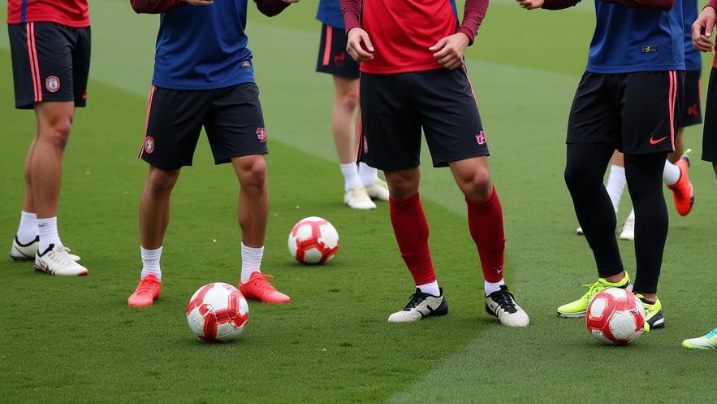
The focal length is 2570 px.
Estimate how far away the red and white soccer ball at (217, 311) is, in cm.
1129.7
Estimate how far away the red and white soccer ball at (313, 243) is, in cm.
1428.9
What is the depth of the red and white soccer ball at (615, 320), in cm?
1116.4
